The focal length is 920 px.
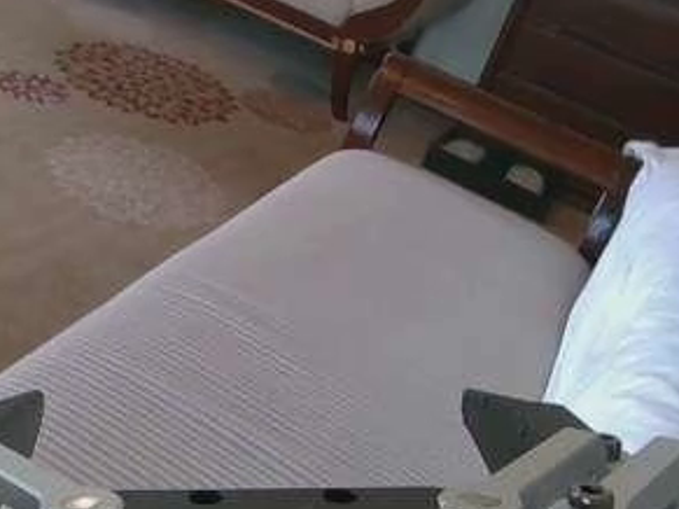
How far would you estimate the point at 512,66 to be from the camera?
306.2cm

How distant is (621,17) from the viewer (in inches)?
114.04

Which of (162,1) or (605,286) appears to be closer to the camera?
(605,286)

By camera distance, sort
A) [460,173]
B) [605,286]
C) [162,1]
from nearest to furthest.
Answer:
[605,286], [460,173], [162,1]

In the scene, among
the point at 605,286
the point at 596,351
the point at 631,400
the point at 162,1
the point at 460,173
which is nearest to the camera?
the point at 631,400

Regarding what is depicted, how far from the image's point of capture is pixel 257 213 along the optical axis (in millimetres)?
1265

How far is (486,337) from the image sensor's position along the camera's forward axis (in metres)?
1.18

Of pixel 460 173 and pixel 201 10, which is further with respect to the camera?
pixel 201 10

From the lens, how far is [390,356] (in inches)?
41.89

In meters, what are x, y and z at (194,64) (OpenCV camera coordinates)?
(-0.478, -0.630, 2.992)

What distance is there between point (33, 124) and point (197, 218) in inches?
20.39

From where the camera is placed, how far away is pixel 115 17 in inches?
123.12

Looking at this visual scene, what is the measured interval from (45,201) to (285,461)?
128.3cm

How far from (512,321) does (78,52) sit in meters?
1.94

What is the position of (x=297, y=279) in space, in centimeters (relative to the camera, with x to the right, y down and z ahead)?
(-5.3, 3.0, 113.9)

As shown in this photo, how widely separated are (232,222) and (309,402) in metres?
0.36

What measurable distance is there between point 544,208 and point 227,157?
1.02 m

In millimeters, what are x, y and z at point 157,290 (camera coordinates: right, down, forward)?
(-204, 41, 1017)

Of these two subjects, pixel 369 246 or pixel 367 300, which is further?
pixel 369 246

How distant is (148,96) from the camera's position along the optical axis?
8.635ft

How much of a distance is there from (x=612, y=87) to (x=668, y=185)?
5.302 ft

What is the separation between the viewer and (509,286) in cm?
133.4

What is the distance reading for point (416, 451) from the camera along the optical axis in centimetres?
93.9
